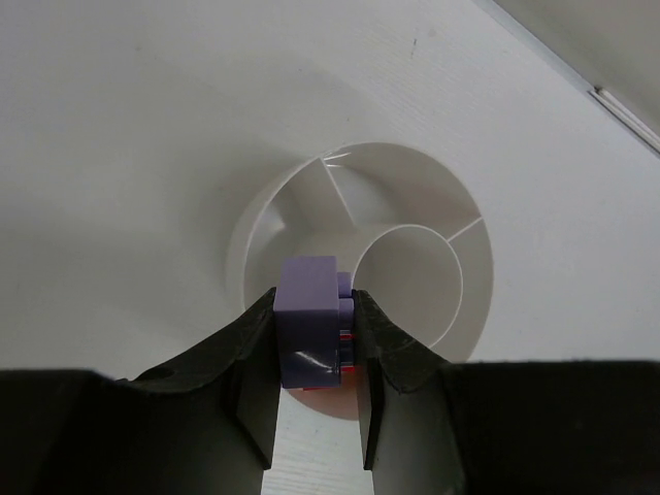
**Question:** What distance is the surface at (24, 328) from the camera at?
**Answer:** 9.1 inches

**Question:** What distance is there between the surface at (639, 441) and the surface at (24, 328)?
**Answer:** 11.3 inches

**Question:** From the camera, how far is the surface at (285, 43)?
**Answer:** 11.0 inches

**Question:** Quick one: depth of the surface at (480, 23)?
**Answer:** 13.4 inches

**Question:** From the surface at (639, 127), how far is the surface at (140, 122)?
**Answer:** 19.4 inches

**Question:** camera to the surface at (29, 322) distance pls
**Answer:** 9.1 inches

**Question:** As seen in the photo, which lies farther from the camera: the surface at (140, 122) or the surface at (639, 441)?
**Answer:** The surface at (140, 122)

